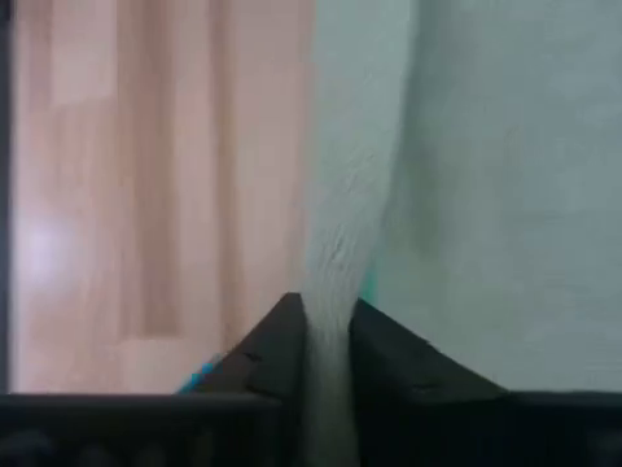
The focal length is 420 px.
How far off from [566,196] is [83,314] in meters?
0.18

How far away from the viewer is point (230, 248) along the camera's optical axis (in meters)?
0.15

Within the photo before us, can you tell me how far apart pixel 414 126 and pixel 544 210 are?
1.90 inches

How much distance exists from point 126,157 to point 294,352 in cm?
13.0

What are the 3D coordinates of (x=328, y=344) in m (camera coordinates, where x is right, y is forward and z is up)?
(0.004, 0.090, -0.023)

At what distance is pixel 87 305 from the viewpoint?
0.16 m

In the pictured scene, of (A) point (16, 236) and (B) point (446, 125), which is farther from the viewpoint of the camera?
(A) point (16, 236)

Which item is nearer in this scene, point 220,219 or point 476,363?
point 476,363

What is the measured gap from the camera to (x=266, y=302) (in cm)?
15.0

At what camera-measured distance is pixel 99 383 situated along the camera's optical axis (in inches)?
6.24

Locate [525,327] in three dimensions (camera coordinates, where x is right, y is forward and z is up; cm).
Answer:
(6.5, 13.3, -2.9)

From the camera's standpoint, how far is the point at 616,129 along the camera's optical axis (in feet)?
0.44

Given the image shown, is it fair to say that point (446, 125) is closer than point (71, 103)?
Yes

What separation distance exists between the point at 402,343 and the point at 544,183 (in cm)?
8.8

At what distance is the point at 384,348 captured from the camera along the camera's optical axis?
0.245ft

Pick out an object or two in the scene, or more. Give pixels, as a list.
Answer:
- sage towel [346,261]

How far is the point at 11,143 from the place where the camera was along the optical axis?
0.584ft

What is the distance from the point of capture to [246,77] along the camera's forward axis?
0.527ft
